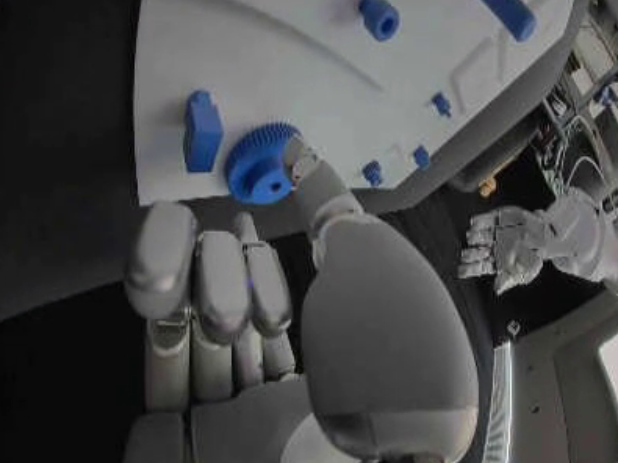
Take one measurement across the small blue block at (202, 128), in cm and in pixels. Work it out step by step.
Actual size ≈ 3.2 cm
Edges: (202, 91), (202, 172)
Apparent size = 172 − 91 = 81 px
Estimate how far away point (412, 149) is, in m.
0.25
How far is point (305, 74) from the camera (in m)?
0.10
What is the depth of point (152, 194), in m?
0.12
